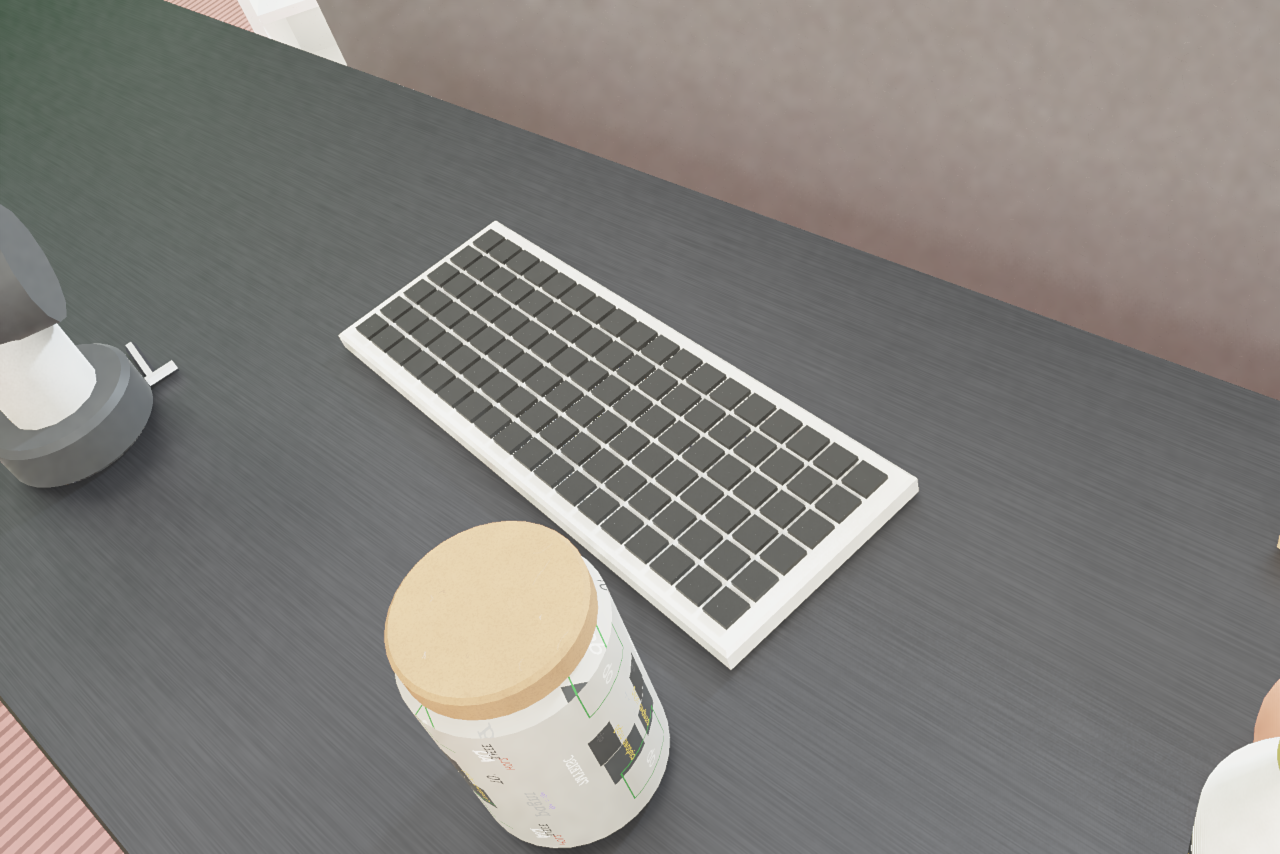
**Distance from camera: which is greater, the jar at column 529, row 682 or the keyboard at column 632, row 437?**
the keyboard

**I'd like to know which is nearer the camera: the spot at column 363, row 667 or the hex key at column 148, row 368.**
the spot at column 363, row 667

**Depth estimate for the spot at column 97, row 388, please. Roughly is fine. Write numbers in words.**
seventy-six centimetres

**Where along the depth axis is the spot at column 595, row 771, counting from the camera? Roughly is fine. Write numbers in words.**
forty-eight centimetres

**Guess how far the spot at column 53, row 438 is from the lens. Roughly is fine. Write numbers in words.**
seventy-three centimetres

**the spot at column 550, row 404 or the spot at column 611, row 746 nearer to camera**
the spot at column 611, row 746

